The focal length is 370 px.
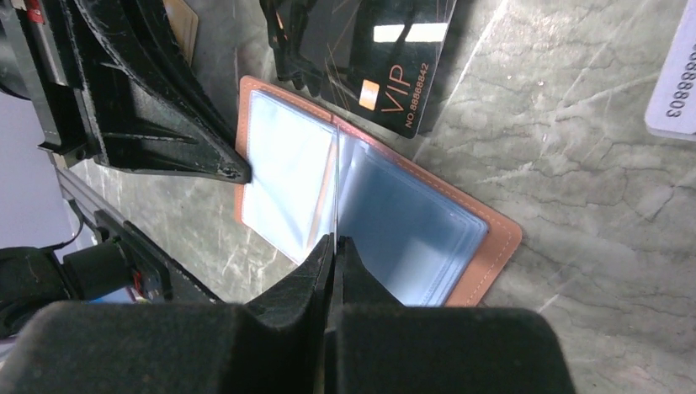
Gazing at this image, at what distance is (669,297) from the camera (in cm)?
11.2

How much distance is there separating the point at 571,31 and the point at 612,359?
0.373 feet

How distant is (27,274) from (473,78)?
459 millimetres

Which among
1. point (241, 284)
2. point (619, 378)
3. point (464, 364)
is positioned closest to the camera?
point (464, 364)

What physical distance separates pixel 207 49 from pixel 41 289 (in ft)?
1.042

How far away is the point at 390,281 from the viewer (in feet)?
0.586

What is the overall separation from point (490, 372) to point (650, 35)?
4.56 inches

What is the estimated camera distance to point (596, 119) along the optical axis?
11.2 cm

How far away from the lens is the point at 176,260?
0.385m

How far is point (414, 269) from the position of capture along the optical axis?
168mm

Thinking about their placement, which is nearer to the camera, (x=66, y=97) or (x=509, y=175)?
(x=509, y=175)

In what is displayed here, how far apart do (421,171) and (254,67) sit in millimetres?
121

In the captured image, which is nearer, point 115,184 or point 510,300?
point 510,300

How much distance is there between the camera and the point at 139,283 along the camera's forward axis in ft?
1.482

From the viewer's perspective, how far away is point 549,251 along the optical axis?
133 mm

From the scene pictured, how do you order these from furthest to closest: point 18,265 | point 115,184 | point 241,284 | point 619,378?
1. point 115,184
2. point 18,265
3. point 241,284
4. point 619,378

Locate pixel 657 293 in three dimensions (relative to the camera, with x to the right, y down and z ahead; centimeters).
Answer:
(9.9, 3.1, 11.4)

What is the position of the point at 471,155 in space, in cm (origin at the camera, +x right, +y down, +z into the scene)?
(4.8, -1.6, 14.2)

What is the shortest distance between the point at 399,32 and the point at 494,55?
0.036 m

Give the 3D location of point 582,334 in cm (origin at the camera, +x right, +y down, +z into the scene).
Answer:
(8.7, 5.1, 13.3)

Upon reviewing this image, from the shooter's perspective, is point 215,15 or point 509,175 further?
point 215,15

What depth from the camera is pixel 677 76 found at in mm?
89

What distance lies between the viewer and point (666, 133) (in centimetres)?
9.3
